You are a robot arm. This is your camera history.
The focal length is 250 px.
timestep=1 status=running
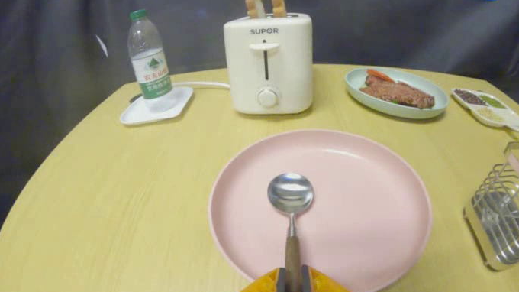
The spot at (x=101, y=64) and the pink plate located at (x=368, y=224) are 93.1 centimetres apart.
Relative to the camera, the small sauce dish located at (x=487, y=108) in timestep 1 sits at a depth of 36.0 centimetres.
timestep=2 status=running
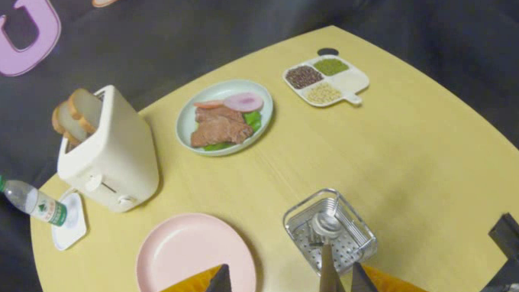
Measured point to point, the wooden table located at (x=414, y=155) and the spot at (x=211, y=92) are 44.9 centimetres apart.
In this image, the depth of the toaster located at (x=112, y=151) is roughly 33.1 centimetres.
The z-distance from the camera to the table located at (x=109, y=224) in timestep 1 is 24.3 centimetres.
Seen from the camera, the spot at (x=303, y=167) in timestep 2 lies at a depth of 41.4 centimetres.
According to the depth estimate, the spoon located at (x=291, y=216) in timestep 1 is 21.6 centimetres from the camera.
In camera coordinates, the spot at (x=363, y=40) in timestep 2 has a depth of 64.3 centimetres.
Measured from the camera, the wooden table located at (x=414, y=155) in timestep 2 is 37.8 centimetres away.
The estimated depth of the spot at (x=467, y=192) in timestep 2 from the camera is 30.8 centimetres.
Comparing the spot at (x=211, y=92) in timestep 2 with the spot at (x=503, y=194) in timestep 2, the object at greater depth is the spot at (x=211, y=92) in timestep 2.
